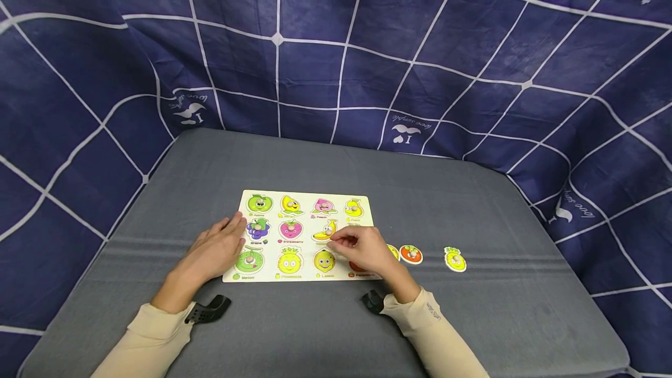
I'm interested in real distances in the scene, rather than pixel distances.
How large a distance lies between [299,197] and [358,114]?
31.0cm

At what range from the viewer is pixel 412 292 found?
379 millimetres

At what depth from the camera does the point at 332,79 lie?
1.872ft

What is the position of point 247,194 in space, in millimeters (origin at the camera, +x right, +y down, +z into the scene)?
(-211, 14, 545)

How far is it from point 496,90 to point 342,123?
38.5 centimetres

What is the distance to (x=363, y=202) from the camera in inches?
23.46

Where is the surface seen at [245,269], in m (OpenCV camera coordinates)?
(-0.171, 0.161, 0.436)

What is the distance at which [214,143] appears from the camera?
63.9cm

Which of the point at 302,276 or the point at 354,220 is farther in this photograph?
the point at 354,220

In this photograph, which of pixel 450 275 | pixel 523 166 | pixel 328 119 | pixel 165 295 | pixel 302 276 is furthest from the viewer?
pixel 523 166

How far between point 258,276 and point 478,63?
2.156ft

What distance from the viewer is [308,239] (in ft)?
1.65

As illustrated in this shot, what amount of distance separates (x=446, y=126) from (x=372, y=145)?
0.22m

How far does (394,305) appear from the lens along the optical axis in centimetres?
39.0

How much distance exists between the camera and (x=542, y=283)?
21.43 inches

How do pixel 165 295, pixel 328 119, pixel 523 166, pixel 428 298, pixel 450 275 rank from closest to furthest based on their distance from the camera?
pixel 165 295 < pixel 428 298 < pixel 450 275 < pixel 328 119 < pixel 523 166

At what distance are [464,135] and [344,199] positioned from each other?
42.9cm

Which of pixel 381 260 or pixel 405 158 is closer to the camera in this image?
pixel 381 260

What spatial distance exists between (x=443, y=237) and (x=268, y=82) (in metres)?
0.57

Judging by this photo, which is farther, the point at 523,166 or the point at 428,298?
the point at 523,166

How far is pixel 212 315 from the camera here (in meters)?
0.36

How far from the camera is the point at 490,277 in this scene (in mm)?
529

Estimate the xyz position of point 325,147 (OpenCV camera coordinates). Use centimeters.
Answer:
(-4.4, -13.8, 72.1)
